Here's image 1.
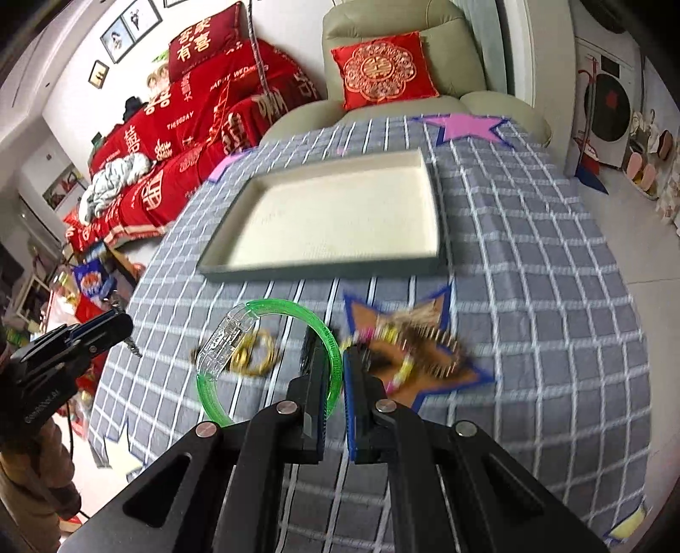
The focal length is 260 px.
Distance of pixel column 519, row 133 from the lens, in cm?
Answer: roughly 35.3 cm
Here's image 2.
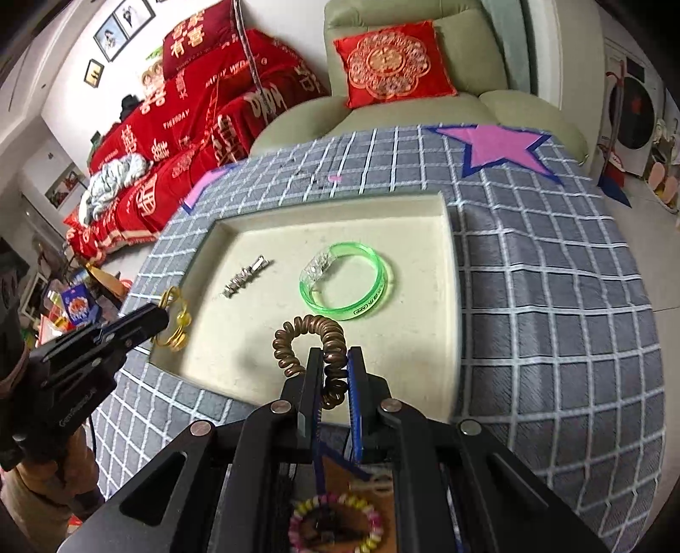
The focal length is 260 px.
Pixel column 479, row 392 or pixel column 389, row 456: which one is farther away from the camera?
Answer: pixel column 479, row 392
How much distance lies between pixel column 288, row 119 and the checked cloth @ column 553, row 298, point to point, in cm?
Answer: roughly 85.6 cm
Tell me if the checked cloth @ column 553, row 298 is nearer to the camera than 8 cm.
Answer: no
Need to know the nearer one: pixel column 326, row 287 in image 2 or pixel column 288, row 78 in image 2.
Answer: pixel column 326, row 287 in image 2
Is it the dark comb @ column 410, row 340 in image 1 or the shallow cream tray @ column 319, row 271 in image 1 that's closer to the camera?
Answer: the dark comb
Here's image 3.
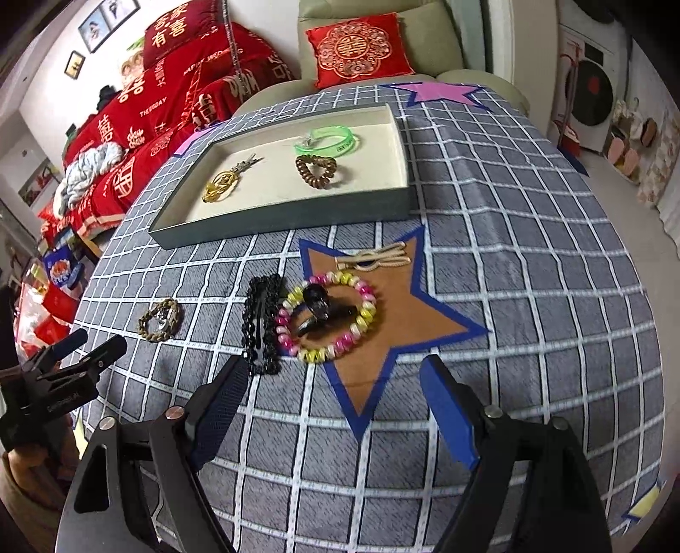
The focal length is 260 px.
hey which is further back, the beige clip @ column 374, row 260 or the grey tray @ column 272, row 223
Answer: the grey tray
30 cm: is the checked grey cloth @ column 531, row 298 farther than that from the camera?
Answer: no
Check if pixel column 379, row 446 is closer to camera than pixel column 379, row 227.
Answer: yes
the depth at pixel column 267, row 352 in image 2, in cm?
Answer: roughly 22.6 cm
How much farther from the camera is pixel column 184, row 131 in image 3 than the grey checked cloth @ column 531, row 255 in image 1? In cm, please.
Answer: 69.6 cm
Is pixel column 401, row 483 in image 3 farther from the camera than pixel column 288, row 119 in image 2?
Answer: no
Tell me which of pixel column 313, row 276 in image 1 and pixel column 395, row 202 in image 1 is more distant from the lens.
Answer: pixel column 395, row 202 in image 1
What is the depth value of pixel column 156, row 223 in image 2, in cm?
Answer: roughly 127.2 cm
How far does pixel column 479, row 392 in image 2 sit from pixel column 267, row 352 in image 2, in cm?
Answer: roughly 17.9 cm
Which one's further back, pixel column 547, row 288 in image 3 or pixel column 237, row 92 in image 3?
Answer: pixel column 237, row 92 in image 3
